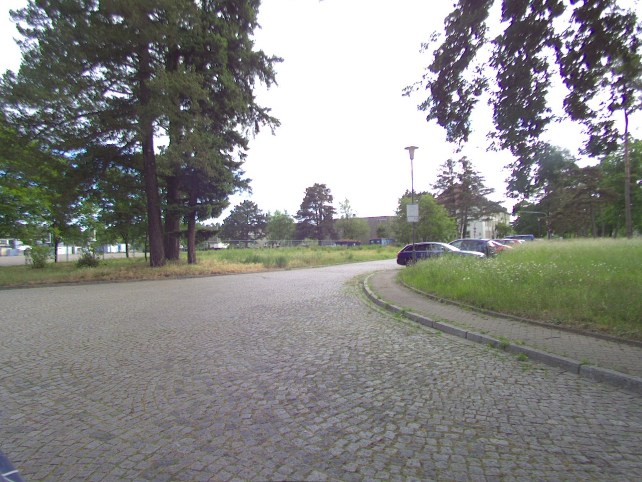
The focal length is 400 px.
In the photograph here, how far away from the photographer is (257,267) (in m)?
23.6

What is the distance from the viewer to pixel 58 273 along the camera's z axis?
22.5 metres

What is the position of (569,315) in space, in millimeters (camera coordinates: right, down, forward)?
(4429, 1295, 7483)

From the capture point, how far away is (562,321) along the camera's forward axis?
7106 mm

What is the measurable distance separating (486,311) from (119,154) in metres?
18.5

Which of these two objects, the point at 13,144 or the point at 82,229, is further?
the point at 82,229

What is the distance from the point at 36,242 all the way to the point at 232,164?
859 inches

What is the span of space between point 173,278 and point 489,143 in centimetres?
1629

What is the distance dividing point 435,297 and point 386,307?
5.26 ft

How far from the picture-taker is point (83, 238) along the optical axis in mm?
35785

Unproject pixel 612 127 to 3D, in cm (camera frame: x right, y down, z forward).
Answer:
(497, -190, 720)

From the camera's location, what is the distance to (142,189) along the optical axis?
23966 millimetres

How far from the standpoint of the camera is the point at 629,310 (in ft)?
24.2

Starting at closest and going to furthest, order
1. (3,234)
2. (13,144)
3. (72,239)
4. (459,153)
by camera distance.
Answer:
(459,153) < (13,144) < (3,234) < (72,239)

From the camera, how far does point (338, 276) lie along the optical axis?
20.2 meters

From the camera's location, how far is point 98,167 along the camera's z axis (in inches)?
811

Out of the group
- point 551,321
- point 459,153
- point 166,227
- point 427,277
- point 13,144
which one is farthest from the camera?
point 166,227

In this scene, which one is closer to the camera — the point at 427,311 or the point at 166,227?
the point at 427,311

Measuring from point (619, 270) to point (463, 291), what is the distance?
317 inches

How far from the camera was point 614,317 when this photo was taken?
6.91 metres

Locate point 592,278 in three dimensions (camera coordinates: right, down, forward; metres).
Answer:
(7.99, 1.09, 12.42)

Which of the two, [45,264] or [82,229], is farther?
[82,229]

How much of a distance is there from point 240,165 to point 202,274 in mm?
6042
